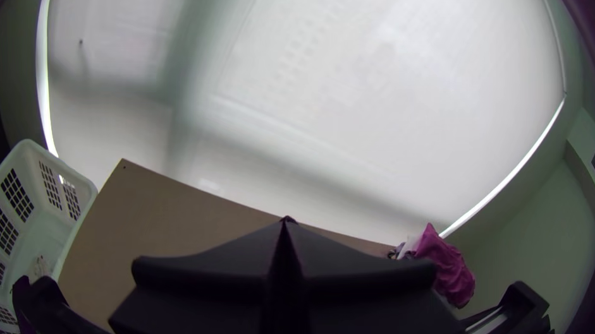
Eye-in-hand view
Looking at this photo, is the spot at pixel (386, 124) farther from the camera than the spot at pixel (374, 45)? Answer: yes
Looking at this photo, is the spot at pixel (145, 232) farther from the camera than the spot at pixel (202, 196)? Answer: no
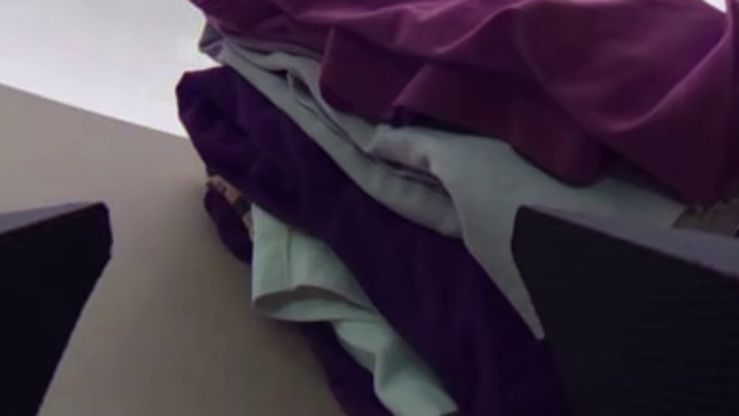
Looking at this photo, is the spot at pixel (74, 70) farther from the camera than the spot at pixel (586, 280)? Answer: yes
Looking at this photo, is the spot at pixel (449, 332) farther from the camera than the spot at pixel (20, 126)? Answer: no
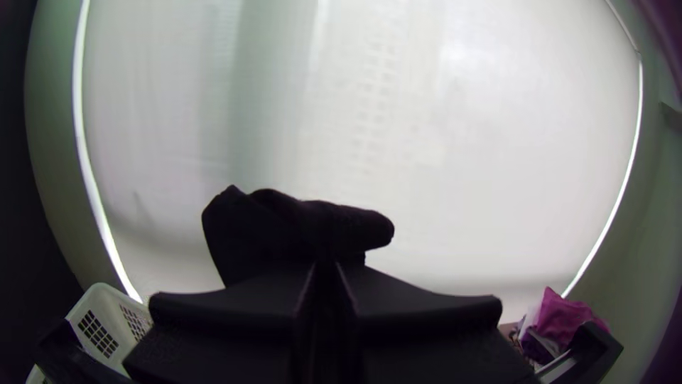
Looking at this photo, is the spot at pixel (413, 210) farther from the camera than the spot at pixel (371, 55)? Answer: yes
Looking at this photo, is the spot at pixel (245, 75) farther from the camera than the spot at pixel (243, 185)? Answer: no
